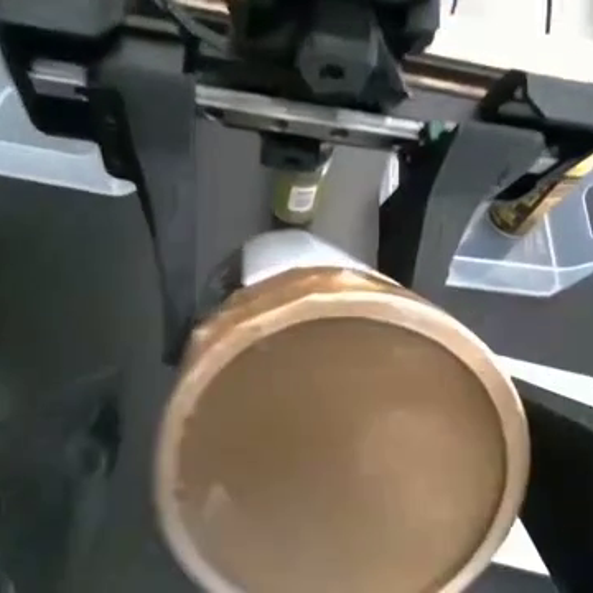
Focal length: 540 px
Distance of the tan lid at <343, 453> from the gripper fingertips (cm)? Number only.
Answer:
2.6
